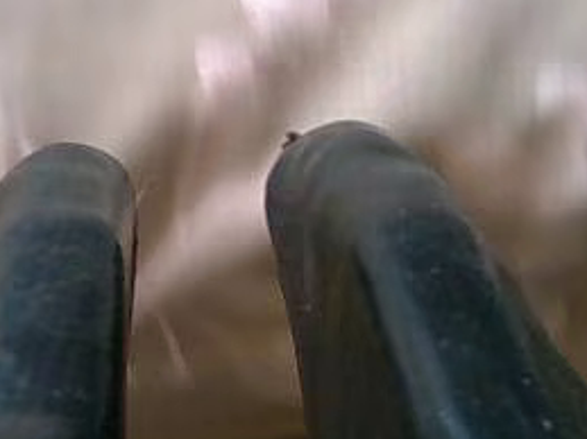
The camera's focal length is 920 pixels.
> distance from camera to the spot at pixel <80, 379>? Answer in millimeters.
60
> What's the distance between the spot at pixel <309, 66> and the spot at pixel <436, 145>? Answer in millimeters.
27
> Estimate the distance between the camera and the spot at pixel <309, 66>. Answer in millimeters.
162
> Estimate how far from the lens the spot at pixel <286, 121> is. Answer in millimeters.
162
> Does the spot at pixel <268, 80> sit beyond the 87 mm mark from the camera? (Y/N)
Y
